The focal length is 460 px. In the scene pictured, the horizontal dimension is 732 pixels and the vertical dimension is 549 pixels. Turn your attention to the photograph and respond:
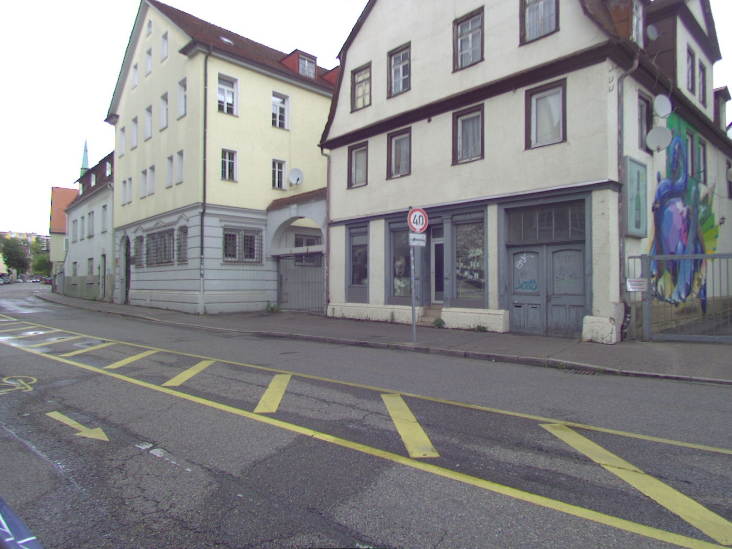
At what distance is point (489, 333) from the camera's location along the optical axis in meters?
12.2

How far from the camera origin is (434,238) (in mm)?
14692

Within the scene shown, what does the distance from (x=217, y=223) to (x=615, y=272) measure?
15.0m

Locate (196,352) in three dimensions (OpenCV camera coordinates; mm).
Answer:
(-3596, 1599, 9541)

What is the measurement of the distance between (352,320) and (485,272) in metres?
5.27

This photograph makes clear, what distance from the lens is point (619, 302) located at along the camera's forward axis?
427 inches

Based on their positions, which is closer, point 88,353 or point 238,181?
point 88,353

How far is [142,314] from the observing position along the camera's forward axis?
1981 cm

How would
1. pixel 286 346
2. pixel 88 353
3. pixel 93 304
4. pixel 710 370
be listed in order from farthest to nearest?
pixel 93 304 → pixel 286 346 → pixel 88 353 → pixel 710 370

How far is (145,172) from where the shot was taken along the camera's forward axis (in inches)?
920

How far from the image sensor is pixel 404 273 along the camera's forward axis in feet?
50.4

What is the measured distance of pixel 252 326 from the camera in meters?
15.4

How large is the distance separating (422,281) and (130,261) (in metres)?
18.1

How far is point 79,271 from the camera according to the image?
3403 cm

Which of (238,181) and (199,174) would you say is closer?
(199,174)

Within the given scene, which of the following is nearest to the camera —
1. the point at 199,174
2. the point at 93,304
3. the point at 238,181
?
the point at 199,174

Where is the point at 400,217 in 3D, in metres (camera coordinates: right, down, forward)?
(1.13, -1.85, 15.14)

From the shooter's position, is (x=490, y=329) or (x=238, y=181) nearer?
(x=490, y=329)

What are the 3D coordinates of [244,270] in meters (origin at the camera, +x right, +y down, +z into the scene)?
(-5.42, -0.17, 20.22)

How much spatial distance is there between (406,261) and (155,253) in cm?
1383

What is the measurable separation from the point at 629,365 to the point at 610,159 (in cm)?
485

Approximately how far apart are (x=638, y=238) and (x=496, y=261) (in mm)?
3488

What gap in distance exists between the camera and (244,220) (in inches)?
797
